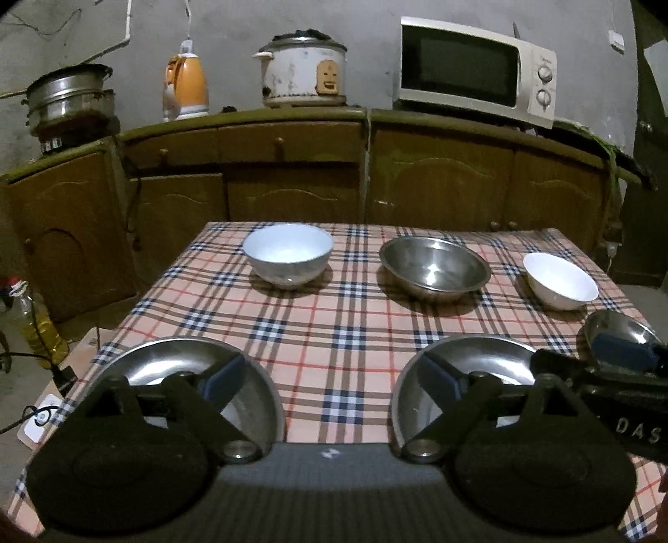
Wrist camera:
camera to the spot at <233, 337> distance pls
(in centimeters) 37.1 centimeters.
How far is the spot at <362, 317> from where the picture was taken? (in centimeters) 41.1 centimeters.
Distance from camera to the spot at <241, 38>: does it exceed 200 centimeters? No.
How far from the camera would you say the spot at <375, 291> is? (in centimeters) 46.1 centimeters.
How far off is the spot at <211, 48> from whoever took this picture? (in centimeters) 97.5 centimeters.
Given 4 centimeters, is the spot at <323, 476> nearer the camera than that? No.
